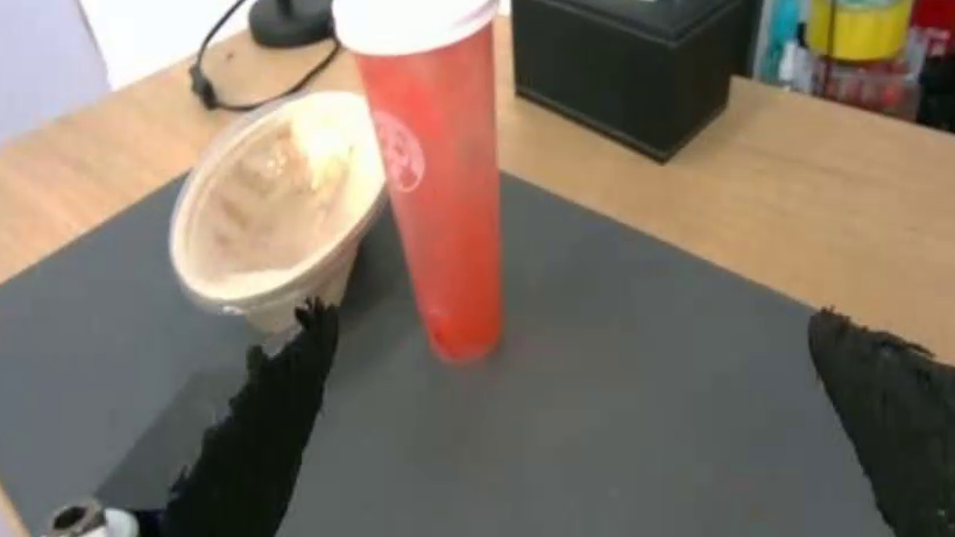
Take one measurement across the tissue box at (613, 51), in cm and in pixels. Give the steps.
Actual span ≈ 22.4 cm
Edge pixels: (513, 26), (729, 80)
Span in pixels = √((729 − 513)² + (80 − 26)²) = 223 px
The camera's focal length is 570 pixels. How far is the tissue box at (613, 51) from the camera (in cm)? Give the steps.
Distance from the camera = focal length × actual span / span in pixels = 570 × 22.4 / 223 = 57.3 cm
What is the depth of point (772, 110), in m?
0.589
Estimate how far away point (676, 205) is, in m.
0.496
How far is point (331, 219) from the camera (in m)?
0.487
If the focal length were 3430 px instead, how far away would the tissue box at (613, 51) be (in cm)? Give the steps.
Distance from the camera = focal length × actual span / span in pixels = 3430 × 22.4 / 223 = 344.5 cm
